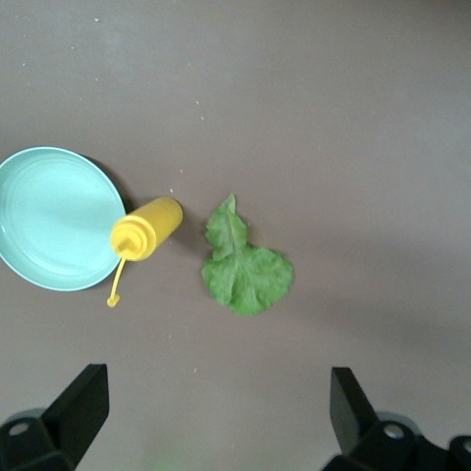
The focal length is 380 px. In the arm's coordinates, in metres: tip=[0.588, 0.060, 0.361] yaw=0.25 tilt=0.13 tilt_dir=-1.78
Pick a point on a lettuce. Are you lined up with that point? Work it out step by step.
Lettuce: pixel (243, 268)
Where the gripper would land: (253, 218)
Gap right in the picture ≈ -0.013 m
Gap up in the picture ≈ -0.068 m
Picture right, in the arm's axes = (cos(yaw), sin(yaw)) = (cos(0.25), sin(0.25)) = (0.969, 0.247)
Picture up, in the arm's axes = (-sin(yaw), cos(yaw)) = (-0.247, 0.969)
Move = gap right × picture right + gap up × picture up = -0.013 × (0.969, 0.247) + (-0.068) × (-0.247, 0.969) = (0.004, -0.069) m
Goal = tip + move = (0.588, 0.060) + (0.004, -0.069) = (0.592, -0.009) m
Distance to move = √(0.004² + (-0.069)²) = 0.069 m
Lined up (within 0.02 m)? 0.069 ≥ 0.02, so no
